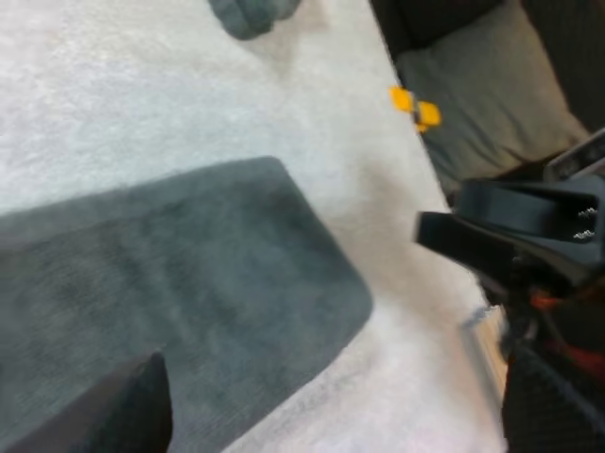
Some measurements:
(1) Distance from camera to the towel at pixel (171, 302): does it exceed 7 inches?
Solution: yes
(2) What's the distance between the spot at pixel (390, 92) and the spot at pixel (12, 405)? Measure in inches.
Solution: about 19 inches
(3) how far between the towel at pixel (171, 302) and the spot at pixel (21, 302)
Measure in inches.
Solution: about 3 inches
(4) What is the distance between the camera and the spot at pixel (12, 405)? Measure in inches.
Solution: about 9 inches
